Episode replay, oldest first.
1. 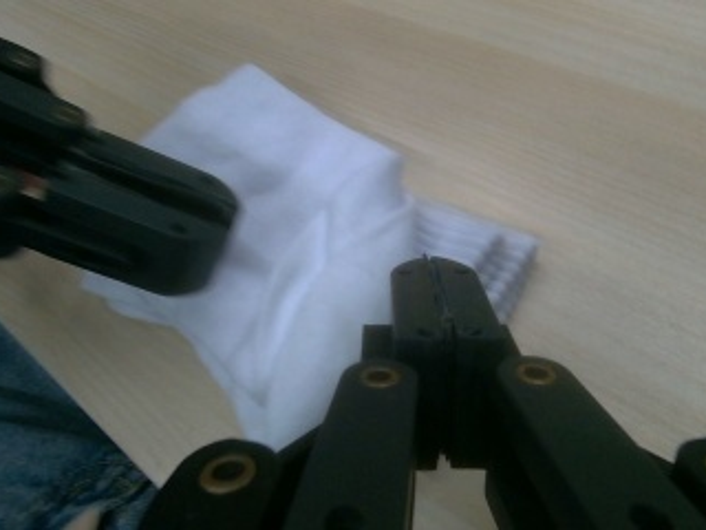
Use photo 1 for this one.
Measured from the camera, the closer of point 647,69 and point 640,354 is point 640,354.
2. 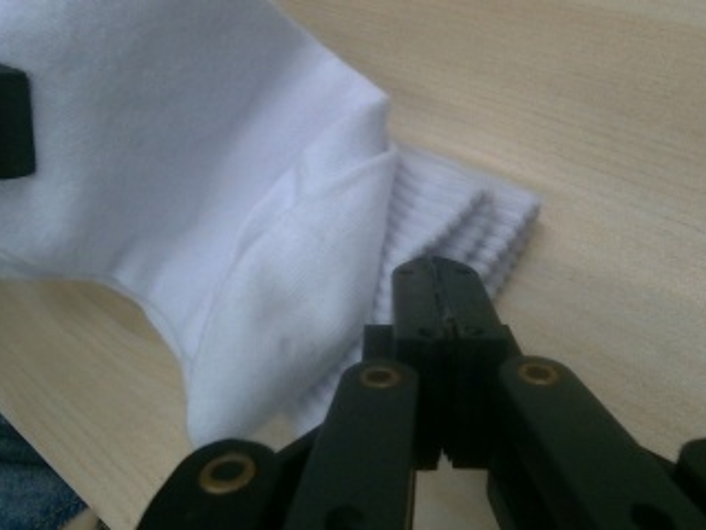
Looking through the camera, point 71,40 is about 9.6 centimeters away.
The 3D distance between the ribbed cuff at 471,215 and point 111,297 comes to 12.7 centimeters.
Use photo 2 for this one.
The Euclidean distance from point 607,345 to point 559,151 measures 5.0 centimeters.
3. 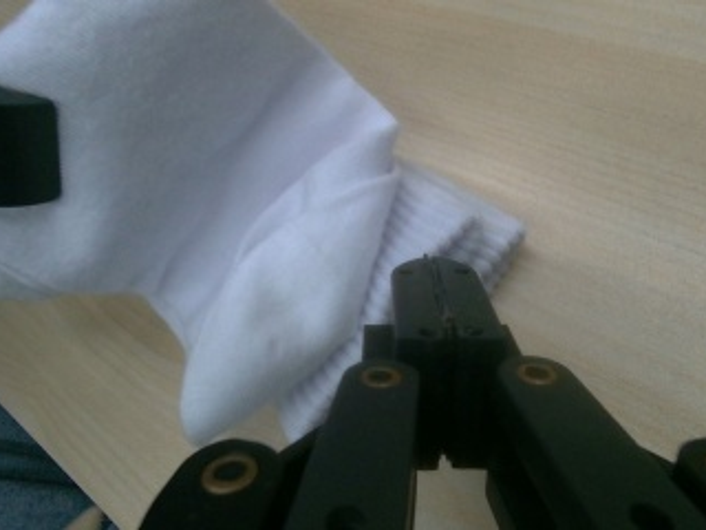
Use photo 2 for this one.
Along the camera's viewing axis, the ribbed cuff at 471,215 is 9.5 centimeters out.
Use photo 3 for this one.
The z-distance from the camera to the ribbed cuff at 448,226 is 9.7 centimeters.
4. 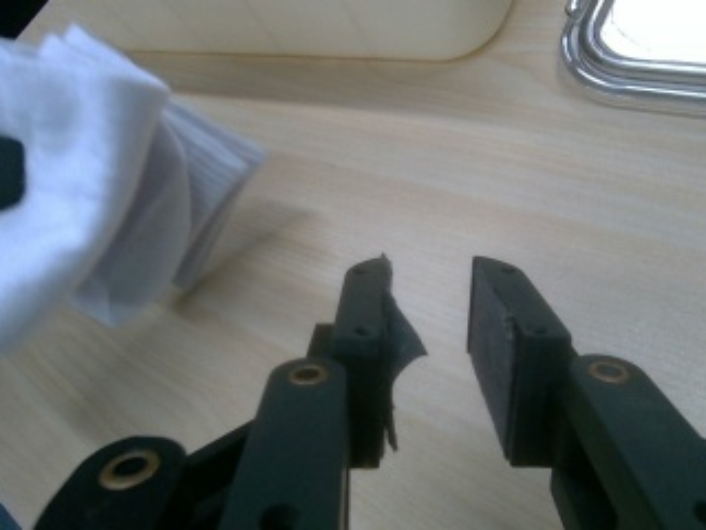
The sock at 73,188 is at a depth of 13.4 centimeters.
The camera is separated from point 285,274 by 20.2 centimeters.
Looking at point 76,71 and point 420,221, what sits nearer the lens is point 76,71.
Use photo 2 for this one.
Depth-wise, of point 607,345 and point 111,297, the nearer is point 607,345.
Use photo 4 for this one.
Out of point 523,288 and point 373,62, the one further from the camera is point 373,62.
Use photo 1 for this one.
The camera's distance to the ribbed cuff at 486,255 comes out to 13.2 centimeters.
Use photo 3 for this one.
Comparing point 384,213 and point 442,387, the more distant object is point 384,213.
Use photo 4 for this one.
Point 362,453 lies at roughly 7.4 centimeters from the camera.
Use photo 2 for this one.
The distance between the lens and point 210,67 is 9.0 centimeters.
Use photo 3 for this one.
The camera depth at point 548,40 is 13.6 centimeters.
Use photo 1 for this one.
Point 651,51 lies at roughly 14.8 centimeters from the camera.
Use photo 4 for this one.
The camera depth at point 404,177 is 19.7 centimeters.
